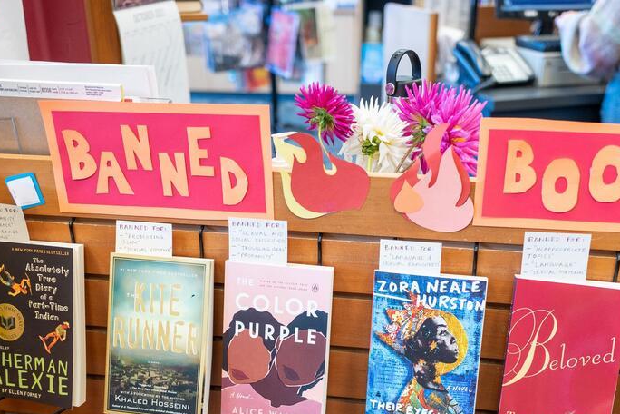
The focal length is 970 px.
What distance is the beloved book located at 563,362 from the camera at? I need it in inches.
Approx. 46.4 inches.
